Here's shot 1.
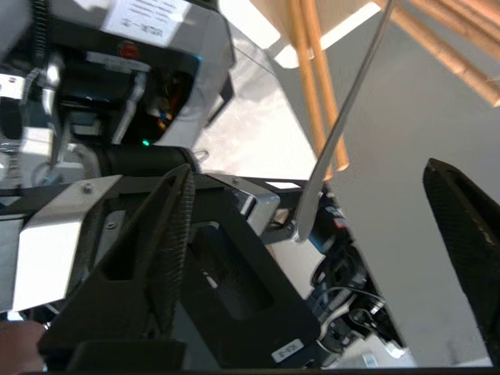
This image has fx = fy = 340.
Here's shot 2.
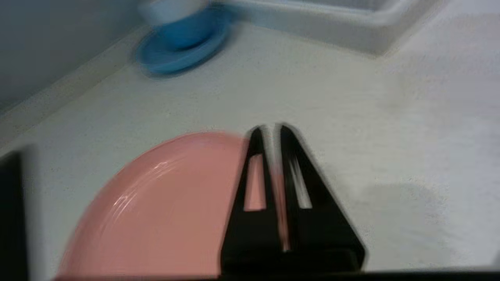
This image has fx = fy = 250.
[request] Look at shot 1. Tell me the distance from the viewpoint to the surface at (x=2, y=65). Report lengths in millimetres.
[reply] 537 millimetres
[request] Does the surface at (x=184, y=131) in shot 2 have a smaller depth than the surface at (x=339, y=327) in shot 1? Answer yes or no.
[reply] Yes
